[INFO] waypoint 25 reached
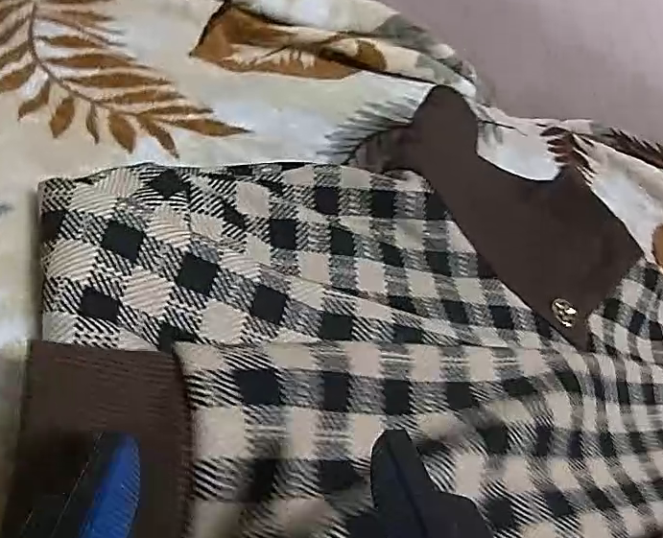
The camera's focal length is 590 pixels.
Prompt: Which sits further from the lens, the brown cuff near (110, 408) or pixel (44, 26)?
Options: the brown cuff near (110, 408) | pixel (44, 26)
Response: pixel (44, 26)

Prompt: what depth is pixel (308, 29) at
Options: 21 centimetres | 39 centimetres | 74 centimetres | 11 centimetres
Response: 39 centimetres

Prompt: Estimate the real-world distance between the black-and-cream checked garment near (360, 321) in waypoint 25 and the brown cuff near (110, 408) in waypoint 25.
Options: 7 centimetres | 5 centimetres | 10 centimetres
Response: 10 centimetres

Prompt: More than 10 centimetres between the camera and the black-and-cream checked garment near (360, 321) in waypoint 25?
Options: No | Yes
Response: Yes

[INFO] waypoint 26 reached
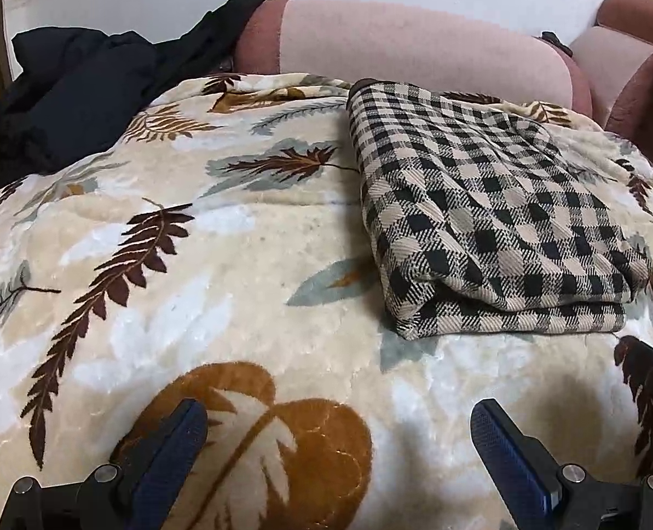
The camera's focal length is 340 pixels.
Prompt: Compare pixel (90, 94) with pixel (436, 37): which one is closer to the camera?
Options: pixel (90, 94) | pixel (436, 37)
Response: pixel (90, 94)

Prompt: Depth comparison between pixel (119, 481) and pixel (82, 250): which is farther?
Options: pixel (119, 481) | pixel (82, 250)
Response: pixel (82, 250)

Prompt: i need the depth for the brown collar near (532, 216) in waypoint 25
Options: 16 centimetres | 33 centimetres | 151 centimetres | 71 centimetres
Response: 33 centimetres

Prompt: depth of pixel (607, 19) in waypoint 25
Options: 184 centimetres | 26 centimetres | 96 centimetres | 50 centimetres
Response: 50 centimetres

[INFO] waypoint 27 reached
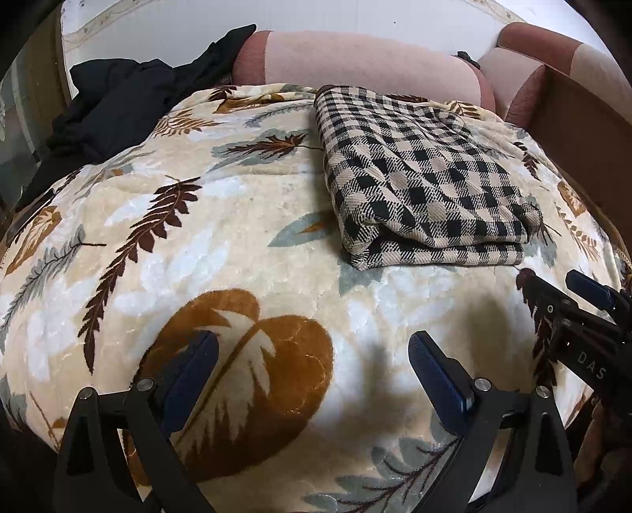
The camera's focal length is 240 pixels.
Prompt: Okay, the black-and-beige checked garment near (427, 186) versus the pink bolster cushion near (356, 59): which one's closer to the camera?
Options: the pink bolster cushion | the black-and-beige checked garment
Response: the black-and-beige checked garment

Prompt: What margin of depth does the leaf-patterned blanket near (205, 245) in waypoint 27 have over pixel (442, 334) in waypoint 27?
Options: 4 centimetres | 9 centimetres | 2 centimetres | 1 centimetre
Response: 4 centimetres

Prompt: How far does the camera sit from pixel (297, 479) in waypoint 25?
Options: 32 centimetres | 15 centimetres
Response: 15 centimetres

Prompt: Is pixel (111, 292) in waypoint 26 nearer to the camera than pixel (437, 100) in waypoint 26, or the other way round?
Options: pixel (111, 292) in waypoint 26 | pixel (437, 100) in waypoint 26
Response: pixel (111, 292) in waypoint 26

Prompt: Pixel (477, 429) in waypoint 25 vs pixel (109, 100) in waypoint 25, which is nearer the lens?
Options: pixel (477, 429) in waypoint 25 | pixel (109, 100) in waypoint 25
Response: pixel (477, 429) in waypoint 25

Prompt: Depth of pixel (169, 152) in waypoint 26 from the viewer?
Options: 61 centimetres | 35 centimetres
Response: 35 centimetres

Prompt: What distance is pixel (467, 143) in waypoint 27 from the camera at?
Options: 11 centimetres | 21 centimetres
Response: 21 centimetres

